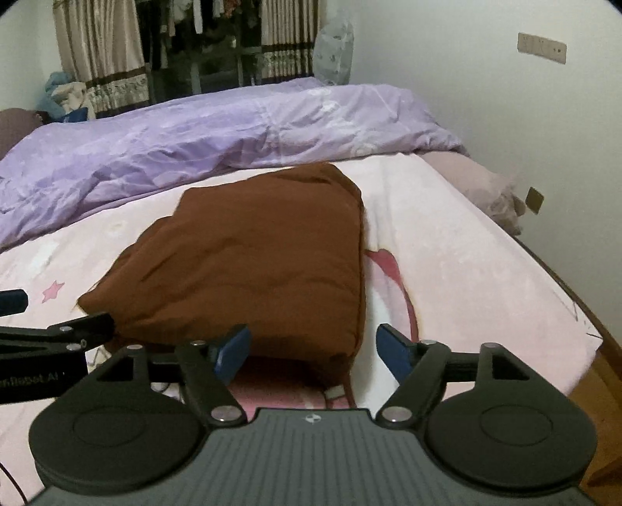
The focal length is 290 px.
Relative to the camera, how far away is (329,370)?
0.218 meters

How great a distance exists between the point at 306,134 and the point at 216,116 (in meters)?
0.299

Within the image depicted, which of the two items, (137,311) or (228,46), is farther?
(228,46)

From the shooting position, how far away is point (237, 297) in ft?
0.703

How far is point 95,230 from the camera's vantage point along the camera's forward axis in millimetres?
466

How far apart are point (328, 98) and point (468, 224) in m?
0.600

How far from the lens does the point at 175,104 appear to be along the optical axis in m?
1.352

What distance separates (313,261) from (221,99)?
1.396 meters

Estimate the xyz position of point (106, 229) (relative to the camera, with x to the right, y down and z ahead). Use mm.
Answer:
(-415, -70, 469)

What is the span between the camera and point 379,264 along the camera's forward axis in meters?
0.371

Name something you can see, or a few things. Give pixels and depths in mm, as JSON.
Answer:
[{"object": "white wall", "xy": [505, 109], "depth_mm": 940}, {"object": "pillow", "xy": [478, 183], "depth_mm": 597}]

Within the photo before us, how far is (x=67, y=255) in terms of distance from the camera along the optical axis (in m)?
0.409

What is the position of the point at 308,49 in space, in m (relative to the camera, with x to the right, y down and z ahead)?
(-0.059, -1.933, 2.109)

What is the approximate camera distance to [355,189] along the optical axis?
0.414 m

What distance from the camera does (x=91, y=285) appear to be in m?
0.352

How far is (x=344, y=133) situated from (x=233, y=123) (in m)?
0.294

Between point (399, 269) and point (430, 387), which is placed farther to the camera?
point (399, 269)
